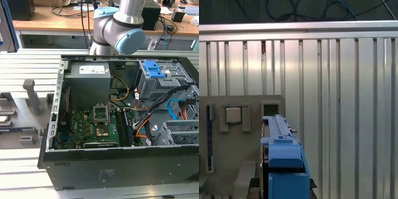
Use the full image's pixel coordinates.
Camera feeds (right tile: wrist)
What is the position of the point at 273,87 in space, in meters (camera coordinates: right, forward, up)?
(-0.054, 0.486, 0.026)

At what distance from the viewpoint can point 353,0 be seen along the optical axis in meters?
1.38

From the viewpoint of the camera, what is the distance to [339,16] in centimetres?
137.6

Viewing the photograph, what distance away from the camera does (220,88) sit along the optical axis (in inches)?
18.44

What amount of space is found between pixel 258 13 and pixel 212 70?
3.136 feet

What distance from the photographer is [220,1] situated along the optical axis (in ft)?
4.20

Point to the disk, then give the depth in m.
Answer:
(281,156), 0.114 m

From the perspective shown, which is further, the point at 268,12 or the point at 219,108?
the point at 268,12

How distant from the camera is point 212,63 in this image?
465mm

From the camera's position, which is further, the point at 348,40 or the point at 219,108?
the point at 348,40

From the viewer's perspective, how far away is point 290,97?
0.49 meters

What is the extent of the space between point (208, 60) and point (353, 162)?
389 millimetres

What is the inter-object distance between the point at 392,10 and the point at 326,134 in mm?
1203

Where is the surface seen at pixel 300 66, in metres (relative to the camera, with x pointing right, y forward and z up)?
(0.003, 0.494, 0.072)

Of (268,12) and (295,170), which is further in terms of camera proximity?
(268,12)

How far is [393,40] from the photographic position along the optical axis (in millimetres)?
522

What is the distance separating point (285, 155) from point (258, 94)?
14.70 inches

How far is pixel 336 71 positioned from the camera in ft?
1.66
